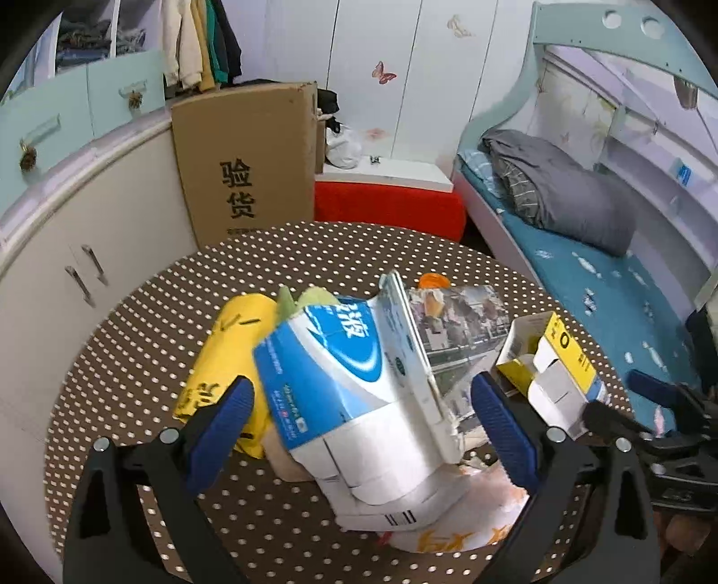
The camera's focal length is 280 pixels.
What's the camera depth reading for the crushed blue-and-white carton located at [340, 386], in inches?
4.5in.

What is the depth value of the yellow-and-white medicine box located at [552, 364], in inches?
5.3in.

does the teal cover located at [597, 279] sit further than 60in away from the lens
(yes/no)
No.

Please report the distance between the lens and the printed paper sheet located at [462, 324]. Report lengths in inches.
7.1in.

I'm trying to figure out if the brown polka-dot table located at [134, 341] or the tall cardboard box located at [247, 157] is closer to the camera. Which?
The brown polka-dot table.

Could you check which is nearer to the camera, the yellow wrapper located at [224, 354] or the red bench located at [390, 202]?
The yellow wrapper.

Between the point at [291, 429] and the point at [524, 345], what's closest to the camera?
The point at [291, 429].

